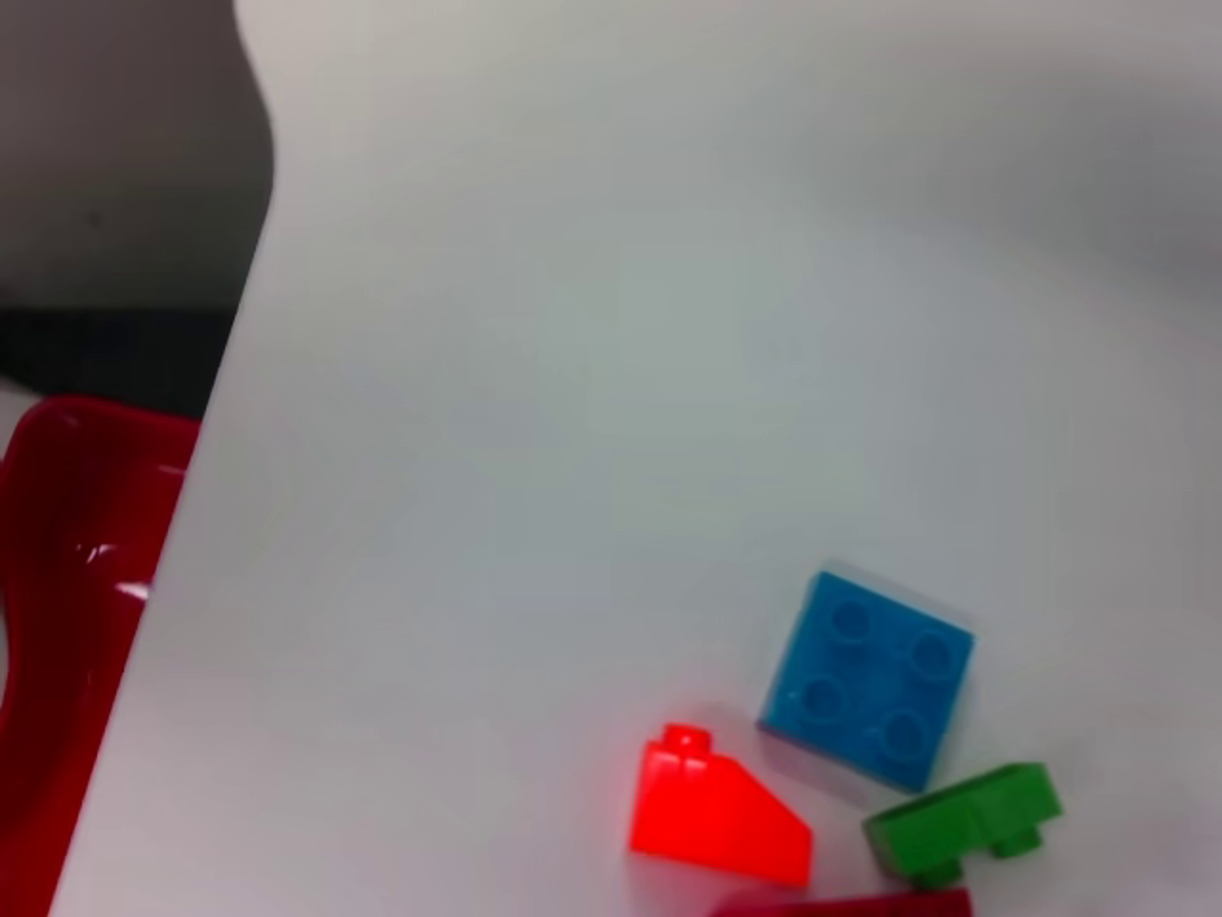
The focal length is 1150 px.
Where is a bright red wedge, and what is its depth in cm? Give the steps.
Location: (716, 824)
Edge pixels: (639, 784), (803, 819)
Size in the image = sqrt((803 - 639)^2 + (819 - 784)^2) = 168 px
Real size ≈ 2.9 cm
Distance from the camera = focal length * real size / size in the image = 1150 * 2.9 / 168 = 19.9 cm
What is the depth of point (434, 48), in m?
0.255
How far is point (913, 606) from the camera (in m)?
0.226
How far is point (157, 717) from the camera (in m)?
0.214
